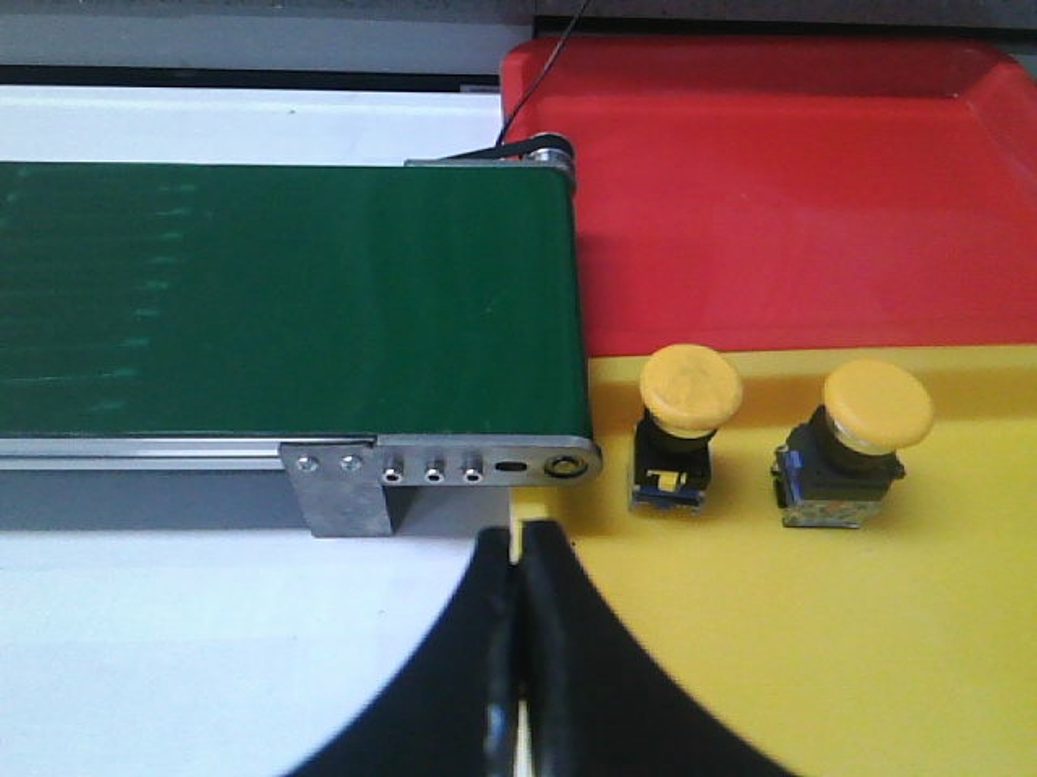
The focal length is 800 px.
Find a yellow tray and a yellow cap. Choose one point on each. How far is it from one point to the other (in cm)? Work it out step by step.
Yellow tray: at (869, 651), depth ≈ 30.4 cm
Yellow cap: at (689, 384), depth ≈ 28.7 cm
Gap in the image plane ≈ 12.4 cm
Depth gap = 30.4 - 28.7 = 1.7 cm
Total distance = sqrt(gap in the image plane^2 + depth gap^2) = sqrt(12.4^2 + 1.7^2) = 12.5 cm
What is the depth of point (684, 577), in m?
0.322
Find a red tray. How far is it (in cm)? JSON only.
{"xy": [786, 193], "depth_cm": 46.8}
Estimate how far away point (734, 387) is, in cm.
28.8
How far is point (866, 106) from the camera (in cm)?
51.7
